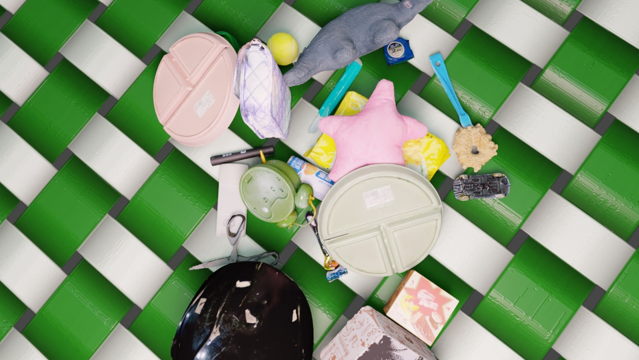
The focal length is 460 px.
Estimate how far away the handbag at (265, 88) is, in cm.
85.5
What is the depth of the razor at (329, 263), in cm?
88.9
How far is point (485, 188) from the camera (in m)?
0.863
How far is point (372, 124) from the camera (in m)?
0.783
